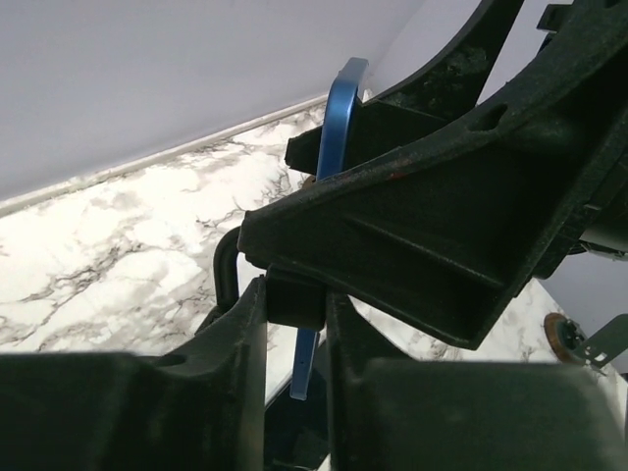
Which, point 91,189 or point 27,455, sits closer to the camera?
point 27,455

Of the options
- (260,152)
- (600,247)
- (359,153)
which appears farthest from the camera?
(260,152)

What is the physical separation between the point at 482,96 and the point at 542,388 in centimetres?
71.1

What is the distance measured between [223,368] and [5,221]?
1.132ft

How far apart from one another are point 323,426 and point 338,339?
30.6 cm

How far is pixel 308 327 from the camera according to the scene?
0.468 ft

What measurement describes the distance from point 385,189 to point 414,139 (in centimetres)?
8.3

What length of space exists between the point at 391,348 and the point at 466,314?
0.046m

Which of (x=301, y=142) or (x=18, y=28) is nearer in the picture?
(x=301, y=142)

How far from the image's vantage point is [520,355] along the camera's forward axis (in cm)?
56.4

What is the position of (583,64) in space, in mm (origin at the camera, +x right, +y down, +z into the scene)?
(53, -35, 76)

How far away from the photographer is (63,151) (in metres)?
0.332

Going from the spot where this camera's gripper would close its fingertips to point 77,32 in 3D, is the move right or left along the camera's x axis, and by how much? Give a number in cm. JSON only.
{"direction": "left", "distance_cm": 15.4}

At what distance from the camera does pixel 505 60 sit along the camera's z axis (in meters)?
0.598

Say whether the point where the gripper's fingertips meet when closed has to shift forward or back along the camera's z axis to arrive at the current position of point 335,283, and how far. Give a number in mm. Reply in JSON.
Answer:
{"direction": "back", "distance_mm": 26}

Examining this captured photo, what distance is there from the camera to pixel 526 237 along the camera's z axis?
9.9 centimetres

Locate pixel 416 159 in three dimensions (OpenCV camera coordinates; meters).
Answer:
(0.026, -0.021, 0.098)

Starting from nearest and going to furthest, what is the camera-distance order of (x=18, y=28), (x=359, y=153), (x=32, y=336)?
(x=359, y=153)
(x=18, y=28)
(x=32, y=336)

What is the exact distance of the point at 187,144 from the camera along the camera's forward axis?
0.446m

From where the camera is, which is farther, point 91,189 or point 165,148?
point 165,148

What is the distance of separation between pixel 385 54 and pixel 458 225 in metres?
0.691

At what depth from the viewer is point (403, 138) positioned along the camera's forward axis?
0.589 ft

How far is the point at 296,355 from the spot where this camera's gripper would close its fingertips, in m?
0.035

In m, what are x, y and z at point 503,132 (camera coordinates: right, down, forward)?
(0.043, -0.025, 0.088)

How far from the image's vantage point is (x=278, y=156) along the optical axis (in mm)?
511

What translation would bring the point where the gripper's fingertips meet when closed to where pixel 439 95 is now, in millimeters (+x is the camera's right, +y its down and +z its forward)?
(61, -83, 22)

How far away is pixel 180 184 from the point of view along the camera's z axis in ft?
1.360
